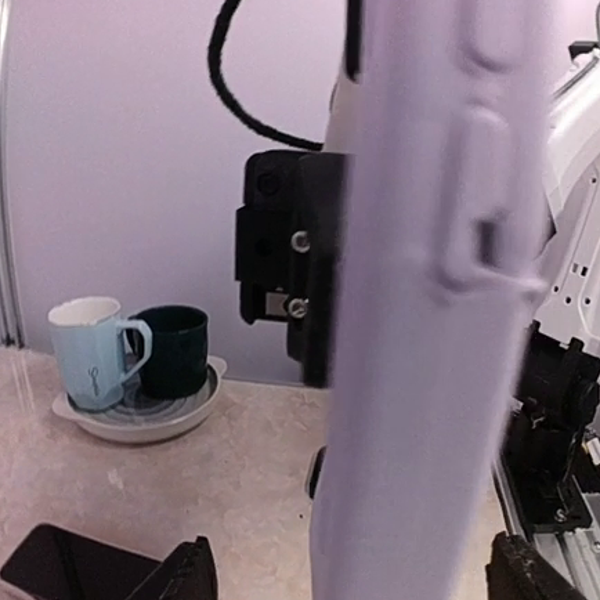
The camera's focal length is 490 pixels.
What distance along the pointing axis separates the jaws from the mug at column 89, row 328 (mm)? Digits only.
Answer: 336
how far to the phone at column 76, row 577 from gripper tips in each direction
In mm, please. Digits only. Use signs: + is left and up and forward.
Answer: 197, -207, 115
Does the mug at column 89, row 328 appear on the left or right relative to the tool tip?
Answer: left
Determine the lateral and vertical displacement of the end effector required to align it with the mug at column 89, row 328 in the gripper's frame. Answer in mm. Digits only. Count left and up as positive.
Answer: 254, -113
